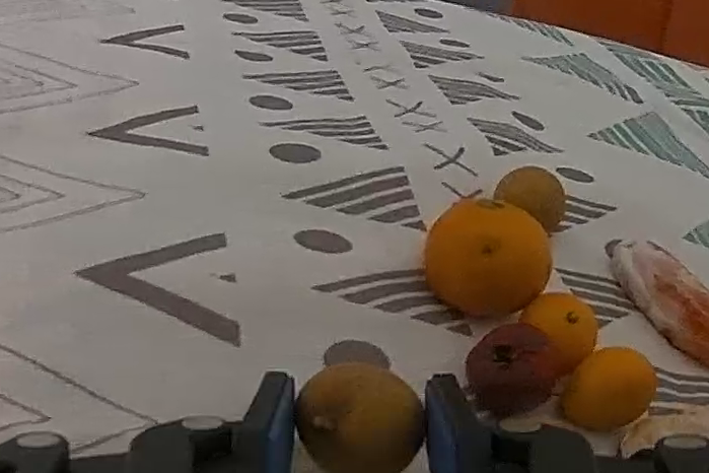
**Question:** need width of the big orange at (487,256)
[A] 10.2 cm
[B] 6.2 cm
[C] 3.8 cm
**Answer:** [C]

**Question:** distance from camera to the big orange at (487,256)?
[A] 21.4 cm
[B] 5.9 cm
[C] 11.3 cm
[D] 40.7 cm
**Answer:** [A]

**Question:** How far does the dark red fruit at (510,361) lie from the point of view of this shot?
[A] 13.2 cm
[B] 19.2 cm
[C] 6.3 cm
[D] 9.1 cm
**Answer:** [B]

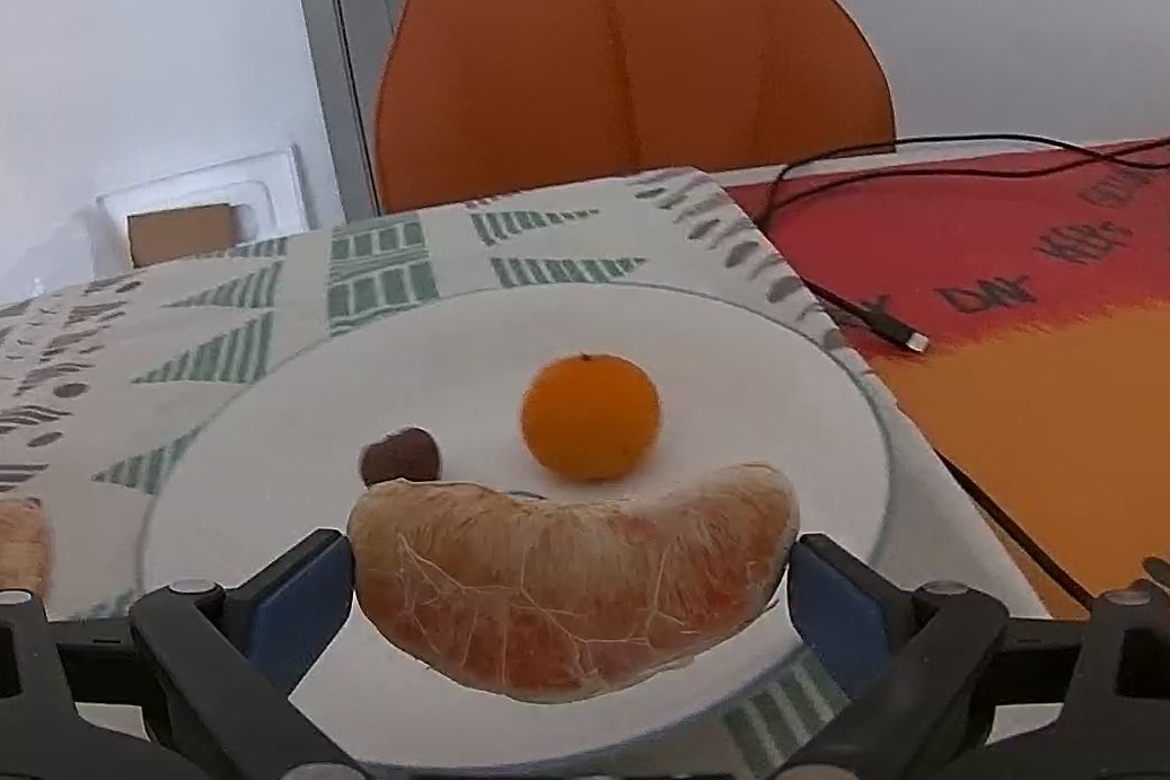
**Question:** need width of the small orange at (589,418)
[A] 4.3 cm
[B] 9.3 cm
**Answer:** [A]

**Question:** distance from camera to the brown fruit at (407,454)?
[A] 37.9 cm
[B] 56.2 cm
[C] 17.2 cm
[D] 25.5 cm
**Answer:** [D]

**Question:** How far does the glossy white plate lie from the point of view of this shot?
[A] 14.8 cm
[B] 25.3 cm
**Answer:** [B]

